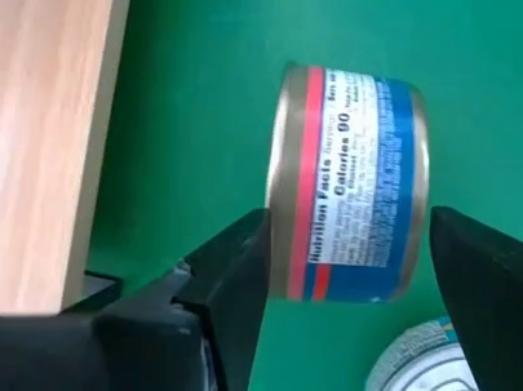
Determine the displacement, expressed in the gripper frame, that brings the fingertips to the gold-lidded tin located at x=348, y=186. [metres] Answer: You'd move 0.001m right, 0.007m up and 0.012m forward.
